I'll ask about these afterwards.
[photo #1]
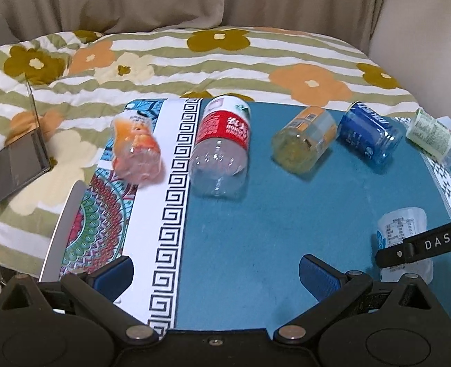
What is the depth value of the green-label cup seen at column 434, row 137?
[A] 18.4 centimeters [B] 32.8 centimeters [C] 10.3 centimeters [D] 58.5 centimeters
B
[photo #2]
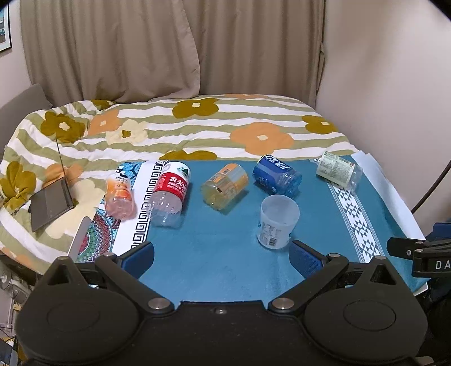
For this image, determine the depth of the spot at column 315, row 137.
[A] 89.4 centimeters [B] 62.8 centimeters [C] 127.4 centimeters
A
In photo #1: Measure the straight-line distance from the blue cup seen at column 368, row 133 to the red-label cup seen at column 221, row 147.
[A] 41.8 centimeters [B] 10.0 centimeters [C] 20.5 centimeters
C
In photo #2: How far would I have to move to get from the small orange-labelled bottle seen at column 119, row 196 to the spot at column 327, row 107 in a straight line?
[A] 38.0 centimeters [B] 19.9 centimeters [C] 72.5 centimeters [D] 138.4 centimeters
D
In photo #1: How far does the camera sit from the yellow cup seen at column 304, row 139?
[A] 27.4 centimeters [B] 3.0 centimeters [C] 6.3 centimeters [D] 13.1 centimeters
A
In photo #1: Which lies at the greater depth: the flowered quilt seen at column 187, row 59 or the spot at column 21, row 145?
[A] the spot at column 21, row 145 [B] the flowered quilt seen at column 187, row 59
B
